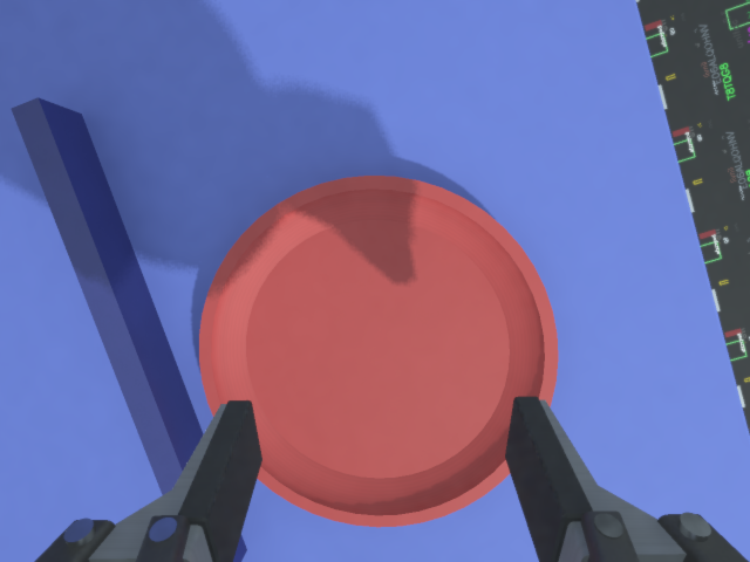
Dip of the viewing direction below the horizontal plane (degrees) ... 83
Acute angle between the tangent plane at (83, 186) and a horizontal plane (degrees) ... 90
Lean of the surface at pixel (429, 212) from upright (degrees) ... 56
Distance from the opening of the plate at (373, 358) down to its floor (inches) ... 0.3
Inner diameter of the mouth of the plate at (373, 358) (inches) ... 4.8
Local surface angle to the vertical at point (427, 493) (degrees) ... 54
